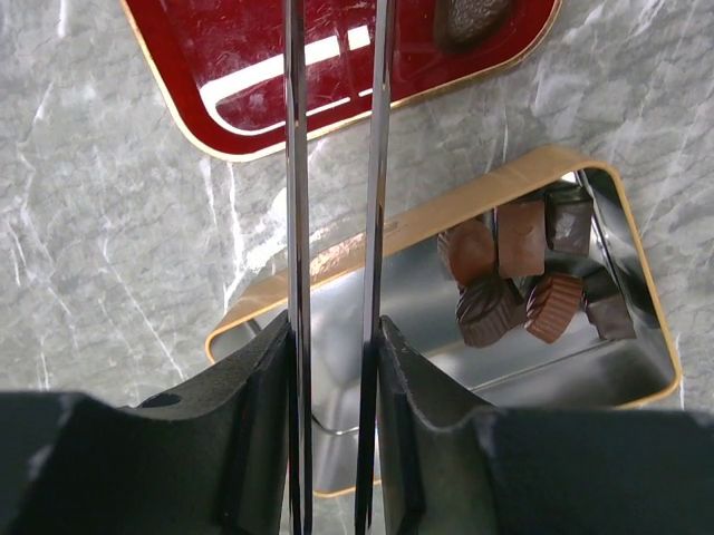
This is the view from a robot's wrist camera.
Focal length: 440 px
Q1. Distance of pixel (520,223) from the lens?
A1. 19.8 centimetres

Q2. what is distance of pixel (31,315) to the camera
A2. 27.3 centimetres

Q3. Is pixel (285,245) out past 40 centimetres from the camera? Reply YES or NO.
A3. NO

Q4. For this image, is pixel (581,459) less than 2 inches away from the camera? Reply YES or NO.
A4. YES

